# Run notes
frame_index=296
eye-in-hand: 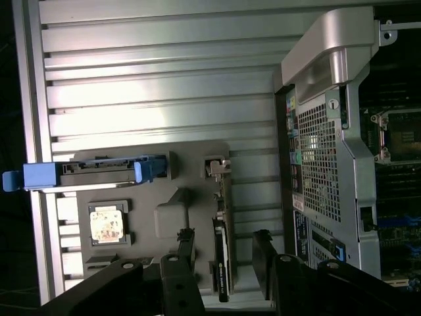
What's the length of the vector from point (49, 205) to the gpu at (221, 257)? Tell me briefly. Around 10.2 inches, point to point.
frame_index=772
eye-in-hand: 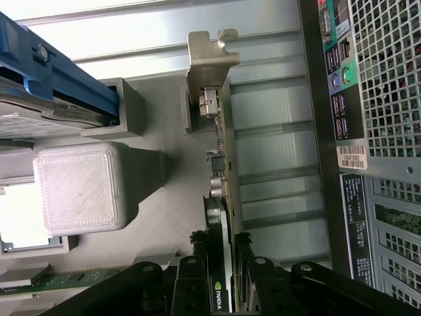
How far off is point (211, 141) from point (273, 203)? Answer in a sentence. I get 3.1 inches.
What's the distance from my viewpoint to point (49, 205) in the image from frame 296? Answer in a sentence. Point (49, 205) in the image from frame 296 sits about 14.5 inches away.
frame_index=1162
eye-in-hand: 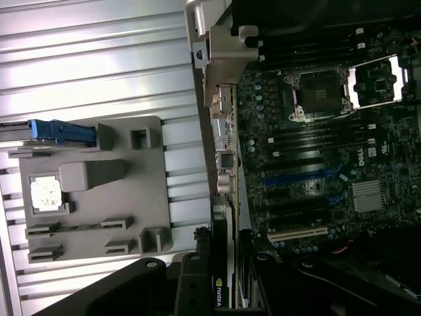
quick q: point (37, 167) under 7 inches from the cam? no
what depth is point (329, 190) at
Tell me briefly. About 15.0 inches from the camera.
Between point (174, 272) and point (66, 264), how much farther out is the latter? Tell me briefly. 11.8 inches farther.
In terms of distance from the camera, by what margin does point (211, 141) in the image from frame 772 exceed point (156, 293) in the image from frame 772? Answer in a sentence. My estimate is 5.1 inches.
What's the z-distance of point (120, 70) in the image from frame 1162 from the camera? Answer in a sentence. I'd estimate 15.4 inches.
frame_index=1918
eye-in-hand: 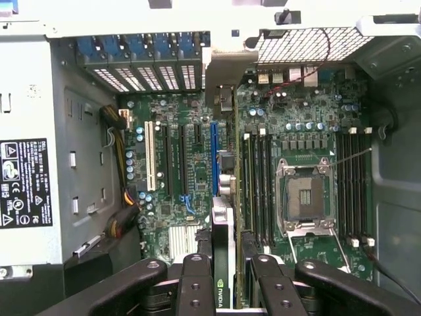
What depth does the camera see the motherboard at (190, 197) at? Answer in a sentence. That's 13.0 inches.
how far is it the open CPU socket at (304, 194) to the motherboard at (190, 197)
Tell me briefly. Looks like 5.8 inches.
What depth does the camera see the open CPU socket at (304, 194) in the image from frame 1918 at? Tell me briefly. Somewhere near 13.2 inches.
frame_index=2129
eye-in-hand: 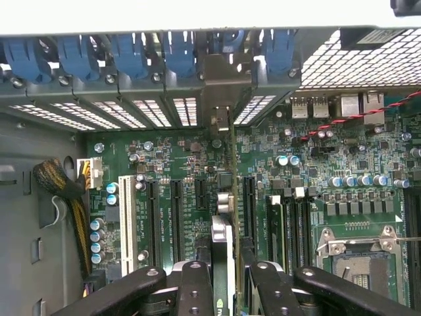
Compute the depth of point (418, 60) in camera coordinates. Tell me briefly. Close to 5.7 inches.
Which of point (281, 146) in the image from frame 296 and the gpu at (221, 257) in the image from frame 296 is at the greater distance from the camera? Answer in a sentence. Point (281, 146) in the image from frame 296 lies farther out.
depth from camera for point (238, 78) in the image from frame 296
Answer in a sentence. The depth is 14.4 inches.
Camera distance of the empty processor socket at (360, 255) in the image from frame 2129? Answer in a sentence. The camera is 8.8 inches from the empty processor socket at (360, 255) in the image from frame 2129.
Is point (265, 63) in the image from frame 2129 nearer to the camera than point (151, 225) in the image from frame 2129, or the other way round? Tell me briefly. Looks like point (265, 63) in the image from frame 2129.
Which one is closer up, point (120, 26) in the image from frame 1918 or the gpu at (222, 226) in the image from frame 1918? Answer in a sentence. That would be the gpu at (222, 226) in the image from frame 1918.
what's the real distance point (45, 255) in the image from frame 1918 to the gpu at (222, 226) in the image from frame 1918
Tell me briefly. About 5.5 inches apart.
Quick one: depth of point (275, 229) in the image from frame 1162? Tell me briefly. Depth: 15.0 inches.
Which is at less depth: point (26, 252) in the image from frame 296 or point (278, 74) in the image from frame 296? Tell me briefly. Closer: point (278, 74) in the image from frame 296
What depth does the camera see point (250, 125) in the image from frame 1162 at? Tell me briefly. Maybe 14.8 inches.
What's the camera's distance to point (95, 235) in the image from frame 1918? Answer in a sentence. It's roughly 9.8 inches from the lens.
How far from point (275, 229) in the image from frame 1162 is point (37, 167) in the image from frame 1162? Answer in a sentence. My estimate is 14.6 inches.
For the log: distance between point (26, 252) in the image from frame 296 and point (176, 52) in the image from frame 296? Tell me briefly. Just about 51.8 inches.
